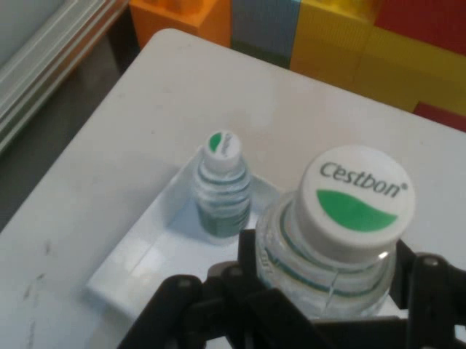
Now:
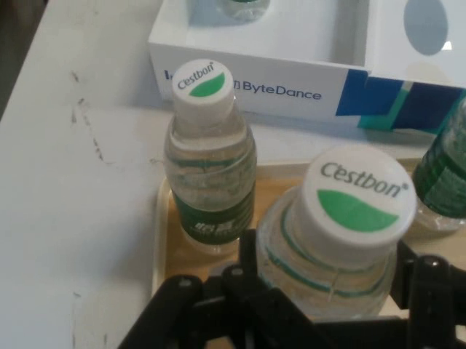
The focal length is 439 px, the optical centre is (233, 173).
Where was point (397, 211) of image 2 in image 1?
moved
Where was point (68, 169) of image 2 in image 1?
out of view
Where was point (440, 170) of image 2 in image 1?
out of view
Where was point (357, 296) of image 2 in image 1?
moved
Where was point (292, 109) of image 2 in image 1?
out of view
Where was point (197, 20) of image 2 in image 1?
[176, 226]
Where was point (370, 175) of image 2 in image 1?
moved
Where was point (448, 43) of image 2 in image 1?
out of view
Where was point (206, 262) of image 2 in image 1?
out of view
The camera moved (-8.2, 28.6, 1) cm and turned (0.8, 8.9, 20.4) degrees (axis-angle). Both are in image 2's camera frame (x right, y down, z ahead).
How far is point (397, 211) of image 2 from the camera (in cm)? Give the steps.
In image 1: it moved, so can't triangulate
Depth by eye ≈ 12.4 cm
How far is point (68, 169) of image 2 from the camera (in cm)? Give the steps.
In image 1: out of view, so can't triangulate
Depth by eye ≈ 42.0 cm
